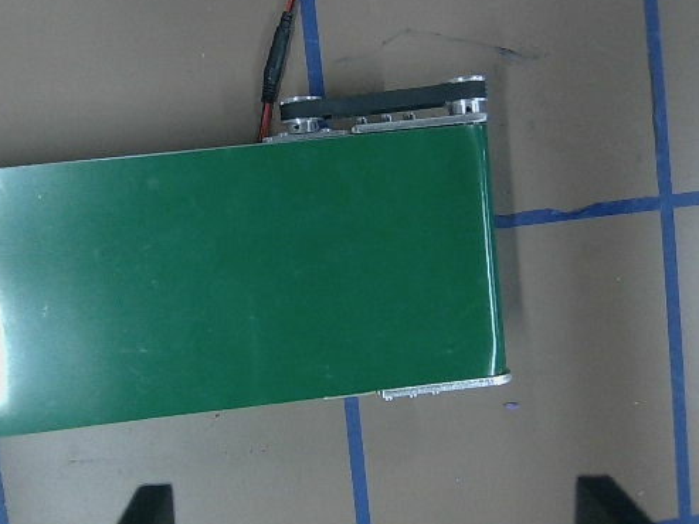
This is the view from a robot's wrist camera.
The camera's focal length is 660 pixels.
> Does pixel 591,487 appear closer to the camera than pixel 238,126 in this picture? Answer in JSON.
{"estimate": true}
> Is pixel 177,147 nearer than 20 centimetres to the camera or not? Answer in JSON.
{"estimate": false}
> i need the depth for pixel 278,88
(Unit: centimetres) Answer in JSON.
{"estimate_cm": 43.1}
